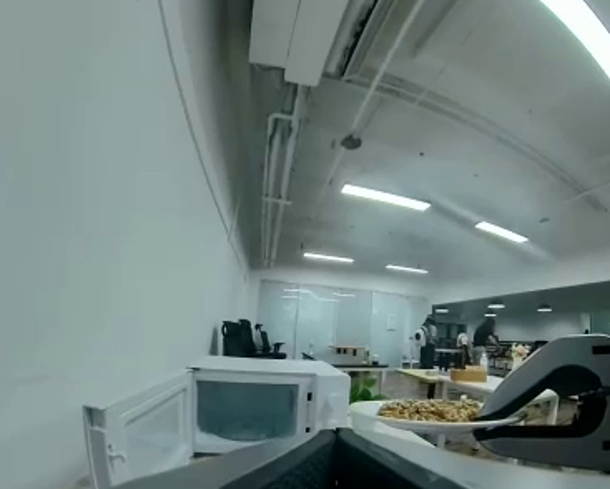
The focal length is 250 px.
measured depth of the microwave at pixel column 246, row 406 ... 2.1 feet
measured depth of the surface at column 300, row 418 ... 1.8 feet
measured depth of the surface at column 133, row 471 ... 0.8 feet
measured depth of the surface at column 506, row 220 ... 12.7 feet
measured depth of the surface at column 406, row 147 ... 9.9 feet
